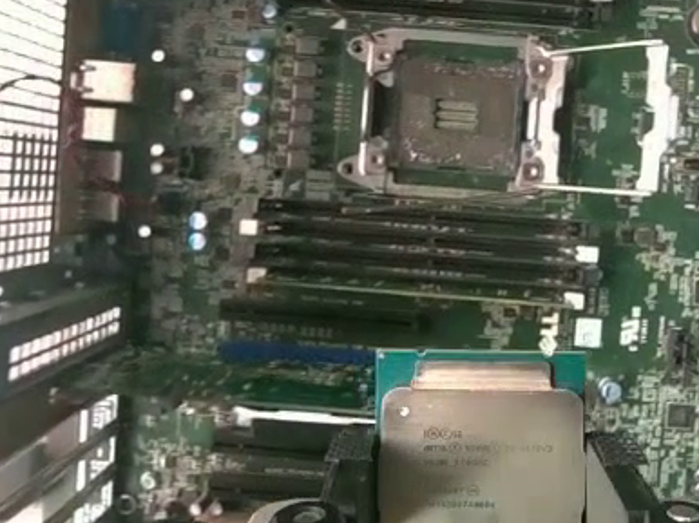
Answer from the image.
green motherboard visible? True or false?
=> True.
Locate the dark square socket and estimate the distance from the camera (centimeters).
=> 450,114, 32.8 cm
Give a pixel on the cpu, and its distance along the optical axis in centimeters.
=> 477,476, 14.7 cm
